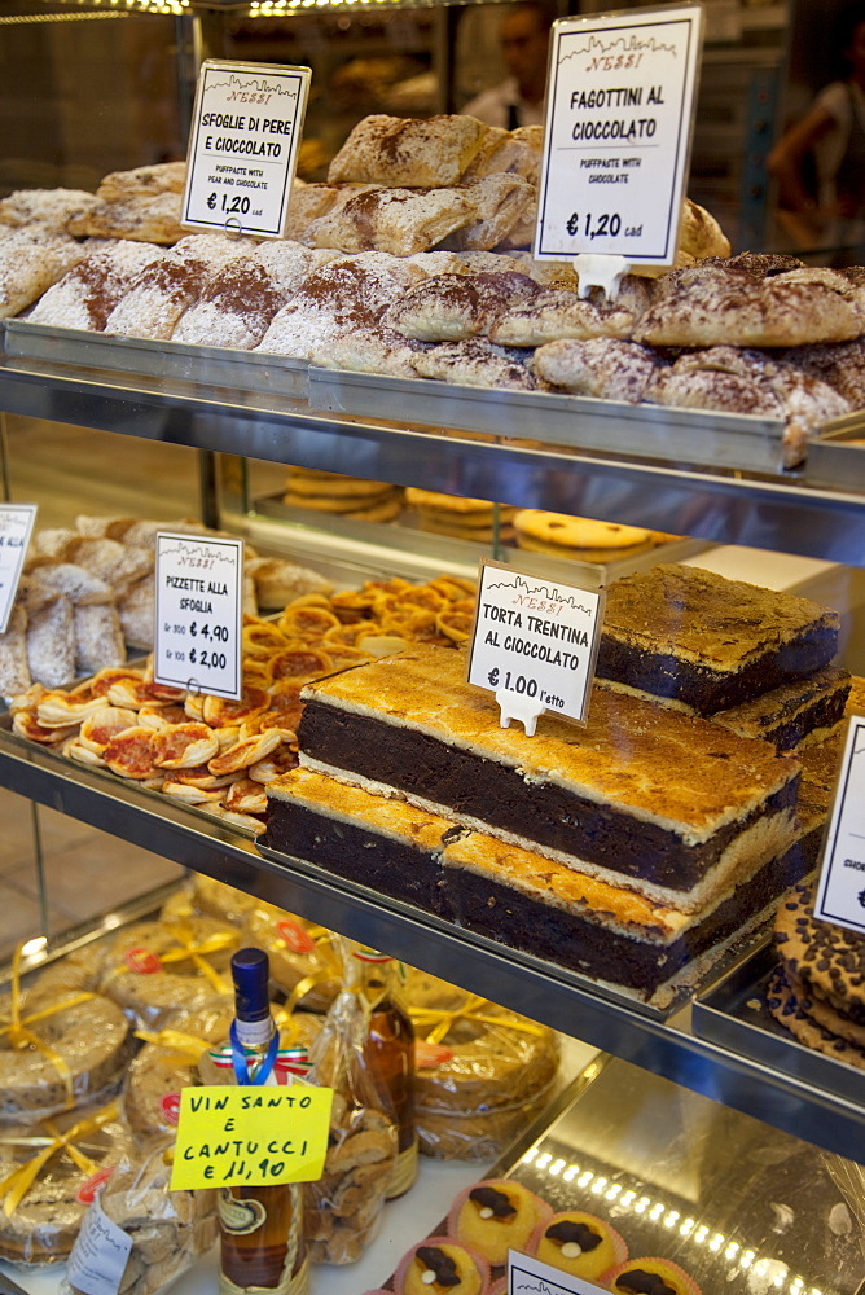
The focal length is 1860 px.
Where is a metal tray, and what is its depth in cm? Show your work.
Pixel: (558, 420)
Opposite edges: (310, 389), (780, 447)
Size in pixels = √((780 − 310)² + (447 − 389)²) = 474 px
Physical size ≈ 27.1 cm
Distance from the camera = focal length × physical size ÷ size in pixels = 1860 × 27.1 ÷ 474 = 106.3 cm
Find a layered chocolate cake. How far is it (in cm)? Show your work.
Pixel: (521, 885)
Opposite edges: (268, 826), (758, 920)
Size in pixels = √((758 − 268)² + (920 − 826)²) = 499 px
Physical size ≈ 31.6 cm
Distance from the camera = focal length × physical size ÷ size in pixels = 1860 × 31.6 ÷ 499 = 117.8 cm
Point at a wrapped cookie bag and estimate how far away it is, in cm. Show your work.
Pixel: (348, 1144)
Opposite edges: (346, 1263), (351, 993)
Size in pixels = √((351 − 346)² + (1263 − 993)²) = 270 px
Physical size ≈ 22.0 cm
Distance from the camera = focal length × physical size ÷ size in pixels = 1860 × 22.0 ÷ 270 = 151.6 cm
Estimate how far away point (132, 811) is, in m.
1.375
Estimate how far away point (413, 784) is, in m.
1.263
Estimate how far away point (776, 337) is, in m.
1.049
